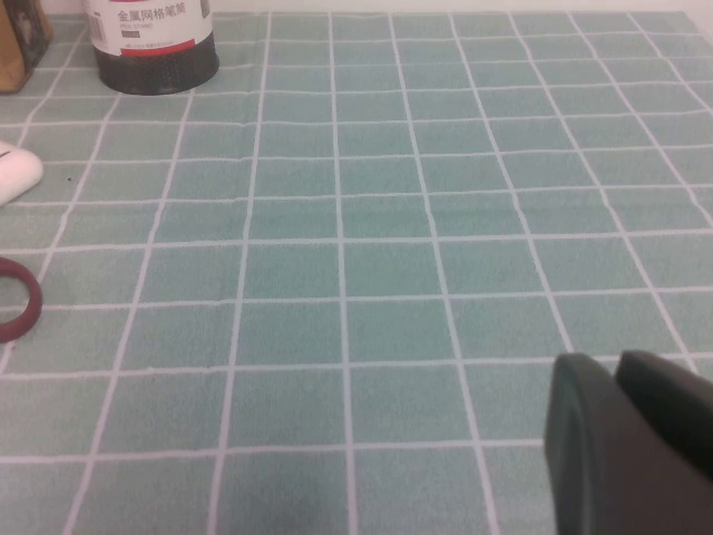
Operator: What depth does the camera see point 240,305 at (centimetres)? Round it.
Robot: 31
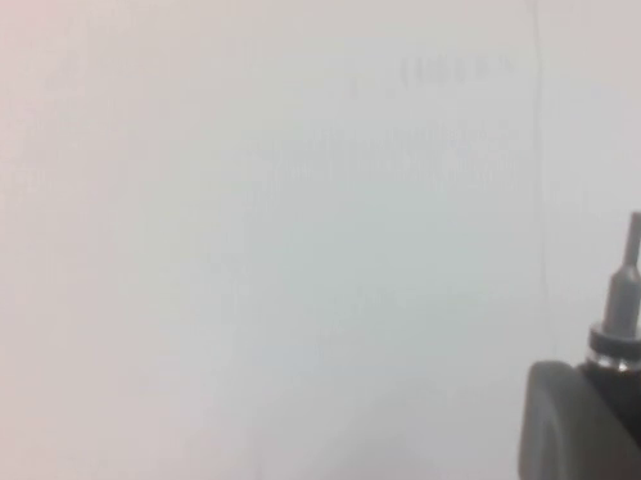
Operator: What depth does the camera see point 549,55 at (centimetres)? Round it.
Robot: 23
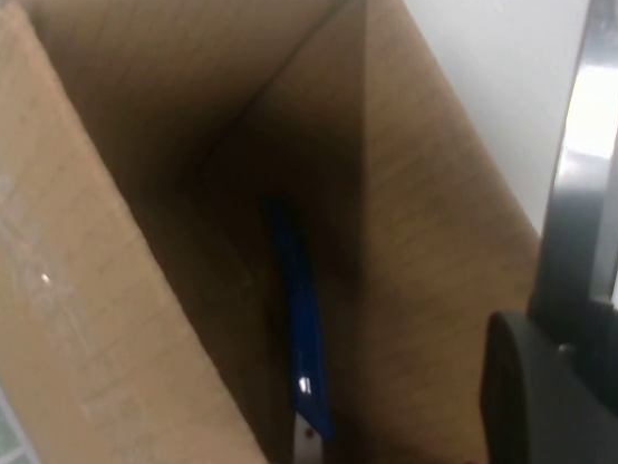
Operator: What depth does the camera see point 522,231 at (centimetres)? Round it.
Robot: 20
